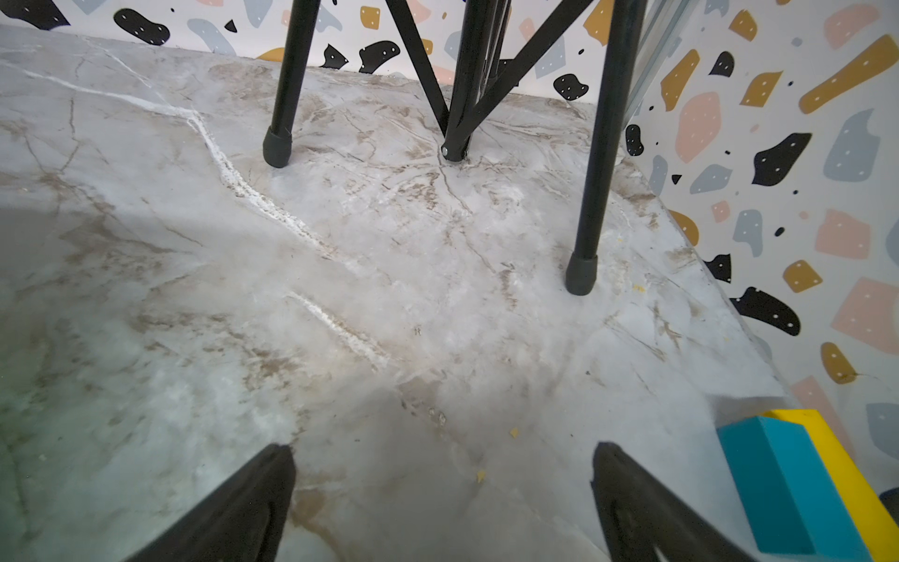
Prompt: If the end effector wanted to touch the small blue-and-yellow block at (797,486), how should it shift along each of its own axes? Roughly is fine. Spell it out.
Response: Right by fifteen centimetres; down by five centimetres; forward by two centimetres.

